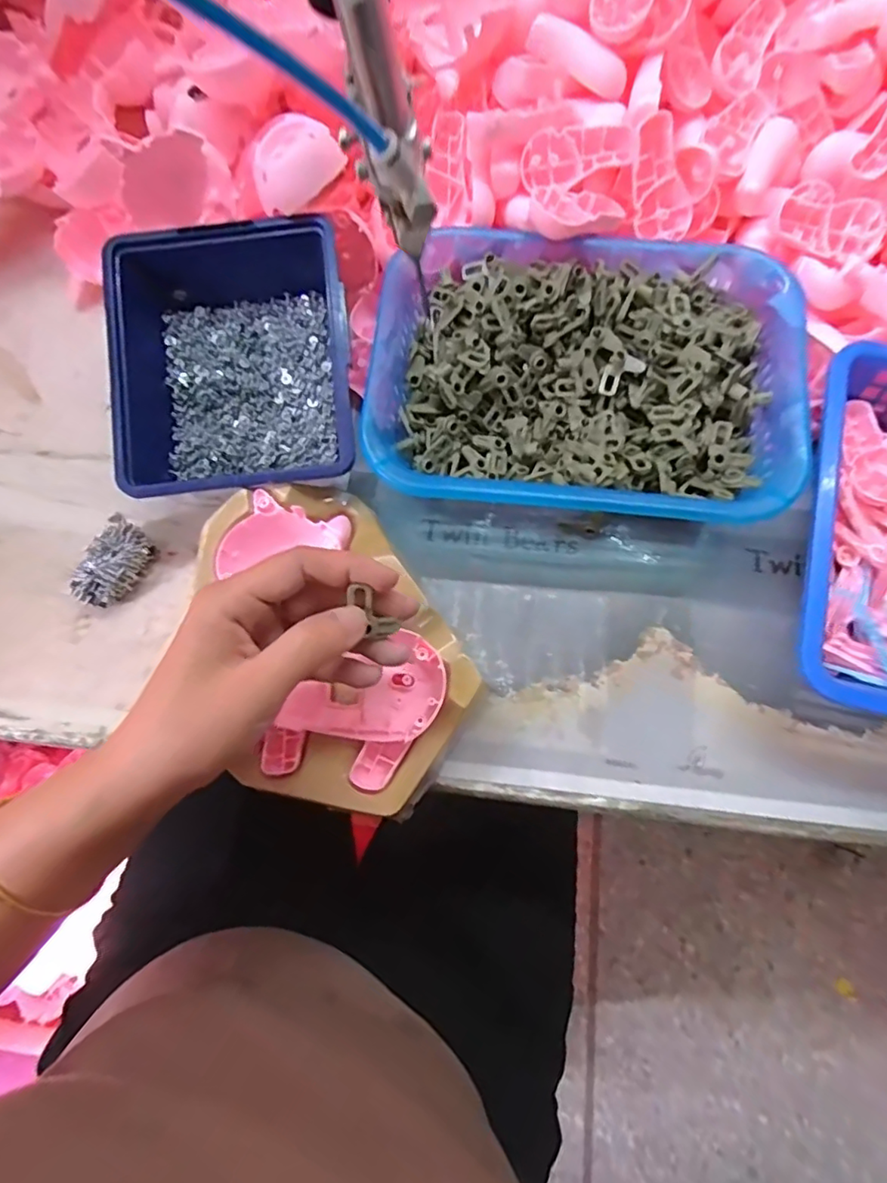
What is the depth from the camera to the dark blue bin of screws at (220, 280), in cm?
36.0
